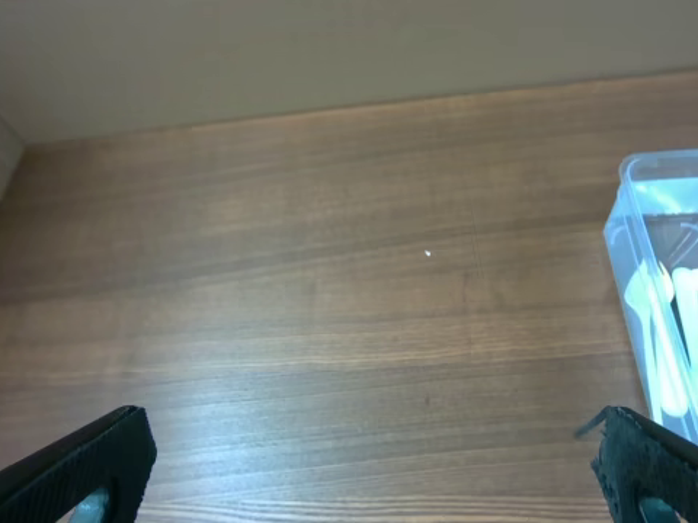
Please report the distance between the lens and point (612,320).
45.2 cm
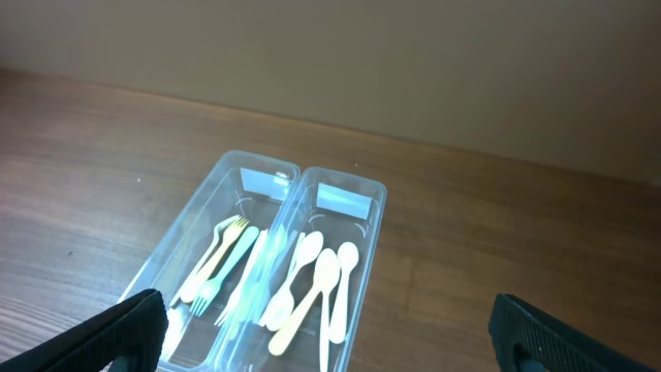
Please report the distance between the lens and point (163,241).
45.0 cm
